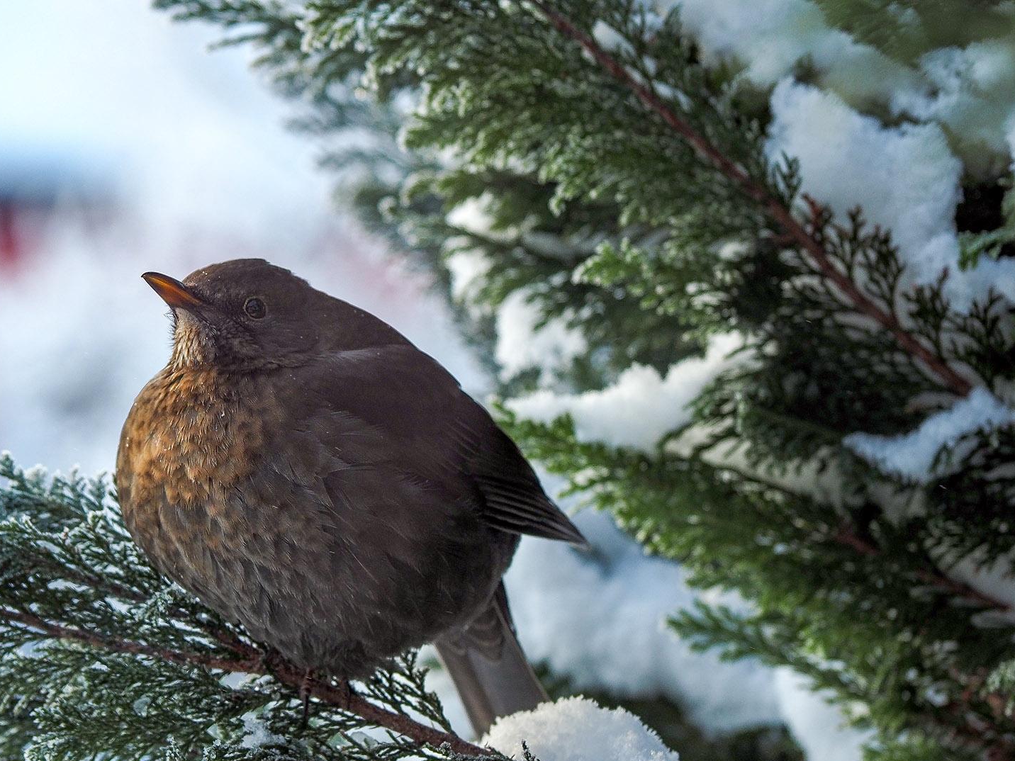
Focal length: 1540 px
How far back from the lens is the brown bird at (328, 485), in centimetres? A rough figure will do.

49 cm

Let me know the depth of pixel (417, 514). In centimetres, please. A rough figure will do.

51 cm

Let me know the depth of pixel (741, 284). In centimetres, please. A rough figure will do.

58 cm

